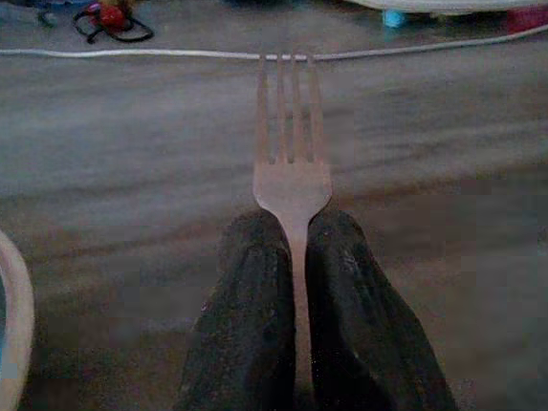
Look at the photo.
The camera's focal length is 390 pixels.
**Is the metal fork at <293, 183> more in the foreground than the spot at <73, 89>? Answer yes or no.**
yes

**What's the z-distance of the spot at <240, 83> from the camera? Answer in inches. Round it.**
10 in

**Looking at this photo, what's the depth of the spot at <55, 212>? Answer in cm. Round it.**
16 cm

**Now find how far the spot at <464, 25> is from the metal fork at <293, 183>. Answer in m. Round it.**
0.28 m

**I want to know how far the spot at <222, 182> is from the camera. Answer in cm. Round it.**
18 cm

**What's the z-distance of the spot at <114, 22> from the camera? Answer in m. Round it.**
0.32 m

